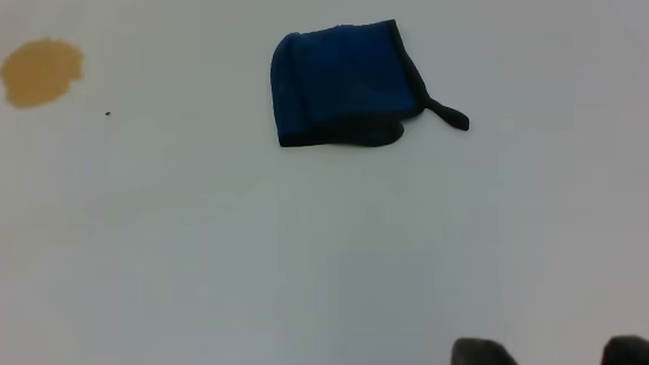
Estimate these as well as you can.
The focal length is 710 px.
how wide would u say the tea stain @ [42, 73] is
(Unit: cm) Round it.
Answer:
7
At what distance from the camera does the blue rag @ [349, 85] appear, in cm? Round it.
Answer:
60
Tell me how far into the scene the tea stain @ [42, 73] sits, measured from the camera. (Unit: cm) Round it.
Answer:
62
